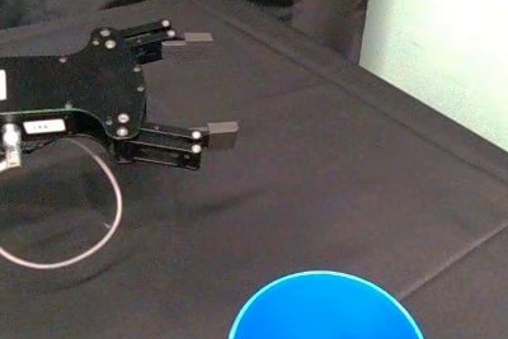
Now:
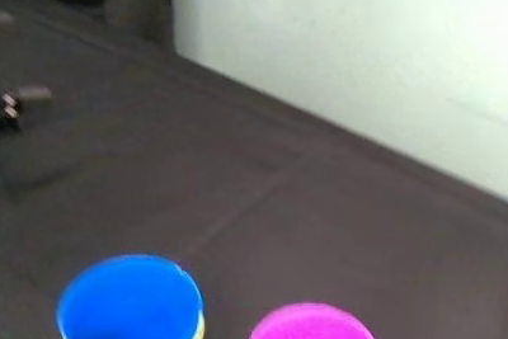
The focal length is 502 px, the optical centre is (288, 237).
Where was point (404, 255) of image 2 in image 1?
out of view
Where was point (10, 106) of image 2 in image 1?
[196, 140]
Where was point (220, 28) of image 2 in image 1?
[409, 36]
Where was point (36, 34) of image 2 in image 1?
[226, 37]
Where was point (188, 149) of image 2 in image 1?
[370, 187]
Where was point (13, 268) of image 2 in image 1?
[172, 307]
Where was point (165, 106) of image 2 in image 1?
[349, 130]
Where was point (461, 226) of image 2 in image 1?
out of view
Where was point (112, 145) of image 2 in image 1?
[288, 172]
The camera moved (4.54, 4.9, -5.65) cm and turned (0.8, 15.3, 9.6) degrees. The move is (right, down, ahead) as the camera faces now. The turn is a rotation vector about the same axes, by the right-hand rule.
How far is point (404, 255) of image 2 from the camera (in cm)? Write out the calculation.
Same point in image 1: out of view, so can't triangulate
Depth by eye ≈ 41.5 cm
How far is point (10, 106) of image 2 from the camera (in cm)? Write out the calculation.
Same point in image 1: (196, 140)
Lens distortion: small
Without the rotation = (196, 140) rotated by (-0.8, -15.3, -9.6) degrees = (31, 169)
Parallax in y = 169 - 106 = 63 px
Pixels from centre = 169 - 237 = -68 px
Depth = (focal length · move down - pixels from centre · move ahead) / parallax = (502 · 4.9 - (-68) · (-5.65)) / 63 = (2459.8 - 384.2) / 63 = 2075.6 / 63 = 32.9 cm
